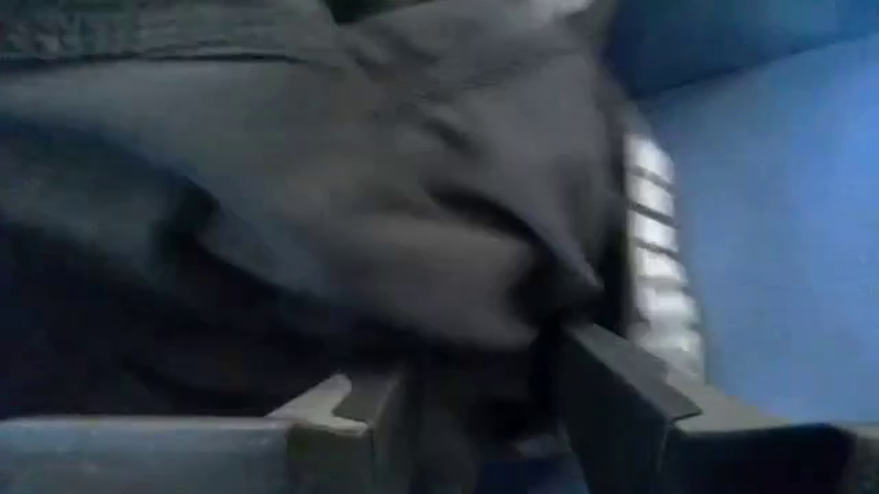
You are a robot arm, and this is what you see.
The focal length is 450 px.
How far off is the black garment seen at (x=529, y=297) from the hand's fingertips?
2.2 cm.
